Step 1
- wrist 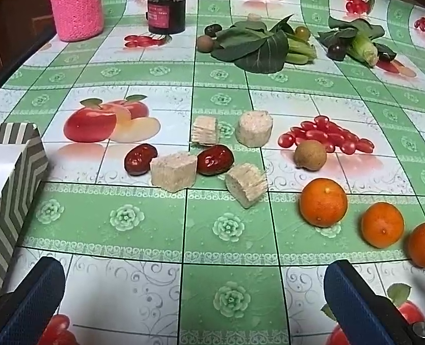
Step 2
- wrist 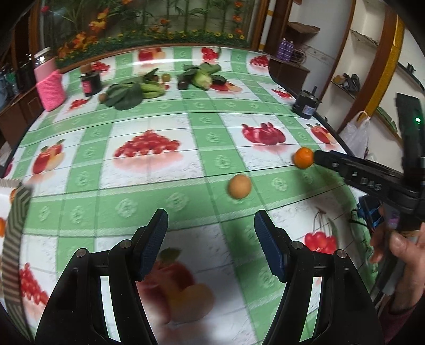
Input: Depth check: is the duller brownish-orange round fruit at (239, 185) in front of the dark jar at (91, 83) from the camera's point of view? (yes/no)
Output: yes
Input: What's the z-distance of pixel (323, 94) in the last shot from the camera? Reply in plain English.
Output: Relative to the camera, pixel (323, 94) in the last shot sits at a depth of 96.8 cm.
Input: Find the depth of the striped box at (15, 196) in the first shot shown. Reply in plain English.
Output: The estimated depth of the striped box at (15, 196) in the first shot shown from the camera is 16.2 cm.
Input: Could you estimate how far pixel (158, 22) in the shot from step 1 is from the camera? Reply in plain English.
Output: In camera coordinates, pixel (158, 22) in the shot from step 1 has a depth of 42.0 cm.
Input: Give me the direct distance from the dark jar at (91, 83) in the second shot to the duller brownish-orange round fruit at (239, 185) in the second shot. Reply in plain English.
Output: Going straight from the dark jar at (91, 83) in the second shot to the duller brownish-orange round fruit at (239, 185) in the second shot covers 42.7 cm.
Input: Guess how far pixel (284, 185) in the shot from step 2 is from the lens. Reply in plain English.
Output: Pixel (284, 185) in the shot from step 2 lies at roughly 20.9 cm from the camera.
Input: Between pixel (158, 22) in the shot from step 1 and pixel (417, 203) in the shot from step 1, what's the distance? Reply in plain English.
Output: Measured in 3D, the distance from pixel (158, 22) in the shot from step 1 to pixel (417, 203) in the shot from step 1 is 40.2 cm.
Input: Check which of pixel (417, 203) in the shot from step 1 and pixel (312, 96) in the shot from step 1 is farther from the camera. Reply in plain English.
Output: Comparing pixel (312, 96) in the shot from step 1 and pixel (417, 203) in the shot from step 1, the more distant object is pixel (312, 96) in the shot from step 1.
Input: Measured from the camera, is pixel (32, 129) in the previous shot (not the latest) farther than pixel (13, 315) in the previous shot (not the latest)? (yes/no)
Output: yes
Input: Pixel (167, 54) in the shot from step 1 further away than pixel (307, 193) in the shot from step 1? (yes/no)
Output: yes
